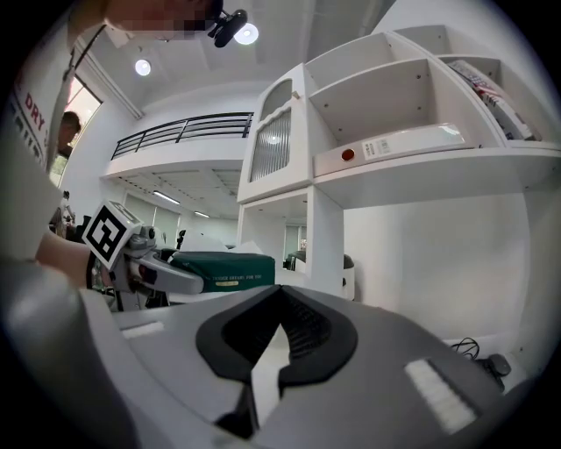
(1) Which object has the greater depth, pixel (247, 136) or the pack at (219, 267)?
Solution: Pixel (247, 136)
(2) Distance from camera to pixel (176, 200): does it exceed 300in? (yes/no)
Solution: No
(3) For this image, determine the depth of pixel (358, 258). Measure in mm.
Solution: Around 1094mm
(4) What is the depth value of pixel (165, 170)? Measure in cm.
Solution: Around 222.8cm
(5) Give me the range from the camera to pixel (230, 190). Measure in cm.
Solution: Around 348.6cm
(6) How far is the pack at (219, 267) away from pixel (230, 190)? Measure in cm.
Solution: Around 370.1cm
